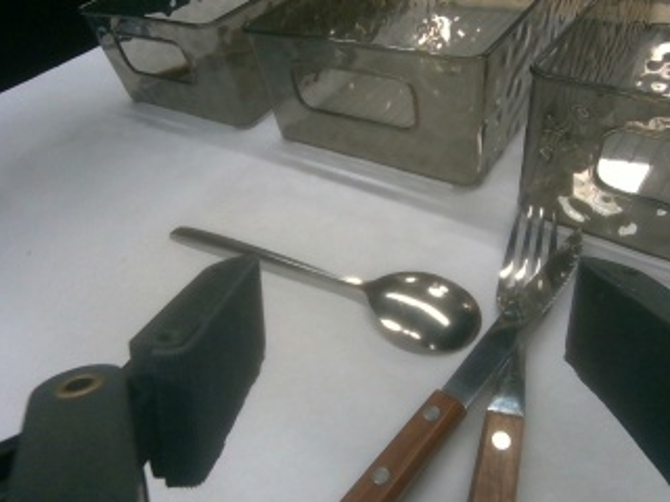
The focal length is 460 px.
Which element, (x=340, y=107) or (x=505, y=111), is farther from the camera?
(x=340, y=107)

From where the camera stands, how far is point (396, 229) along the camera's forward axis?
0.243 m

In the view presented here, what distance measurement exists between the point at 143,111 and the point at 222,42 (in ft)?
0.432

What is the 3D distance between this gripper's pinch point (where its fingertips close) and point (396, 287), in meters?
0.101

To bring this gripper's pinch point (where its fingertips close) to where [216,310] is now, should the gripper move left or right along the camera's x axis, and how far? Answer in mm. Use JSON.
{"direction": "left", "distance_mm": 38}

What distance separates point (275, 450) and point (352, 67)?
7.35 inches

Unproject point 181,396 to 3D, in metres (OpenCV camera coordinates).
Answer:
(-0.022, 0.021, 0.067)

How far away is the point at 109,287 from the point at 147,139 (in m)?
0.153

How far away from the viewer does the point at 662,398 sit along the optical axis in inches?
2.63

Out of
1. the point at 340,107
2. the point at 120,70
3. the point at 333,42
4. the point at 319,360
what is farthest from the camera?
the point at 120,70

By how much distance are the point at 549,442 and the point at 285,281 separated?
0.138 metres

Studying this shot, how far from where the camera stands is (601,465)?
0.146 meters

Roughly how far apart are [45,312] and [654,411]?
27.4 cm

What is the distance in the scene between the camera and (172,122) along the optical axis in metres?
0.375

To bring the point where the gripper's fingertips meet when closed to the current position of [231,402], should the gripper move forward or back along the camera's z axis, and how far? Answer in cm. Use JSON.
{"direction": "back", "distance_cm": 2.9}

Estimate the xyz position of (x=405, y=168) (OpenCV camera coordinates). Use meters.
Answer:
(0.042, -0.049, 0.269)

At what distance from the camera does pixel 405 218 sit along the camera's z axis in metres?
0.247

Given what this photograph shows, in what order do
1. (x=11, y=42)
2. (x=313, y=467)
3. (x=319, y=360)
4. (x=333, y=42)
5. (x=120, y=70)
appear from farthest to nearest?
(x=11, y=42) > (x=120, y=70) > (x=333, y=42) > (x=319, y=360) > (x=313, y=467)

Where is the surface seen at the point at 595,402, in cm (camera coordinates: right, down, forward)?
(9.6, 5.6, 16.0)

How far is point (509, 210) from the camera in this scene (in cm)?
23.5

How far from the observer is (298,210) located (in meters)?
0.270

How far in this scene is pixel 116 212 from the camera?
30.4 centimetres

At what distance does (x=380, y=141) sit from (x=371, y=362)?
0.135 meters

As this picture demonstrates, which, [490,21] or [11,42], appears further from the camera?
[11,42]

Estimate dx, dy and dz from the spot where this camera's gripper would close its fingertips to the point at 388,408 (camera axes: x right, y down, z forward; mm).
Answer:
(2, 55, 65)

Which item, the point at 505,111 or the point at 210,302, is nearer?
the point at 210,302

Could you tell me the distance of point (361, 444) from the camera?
0.169 m
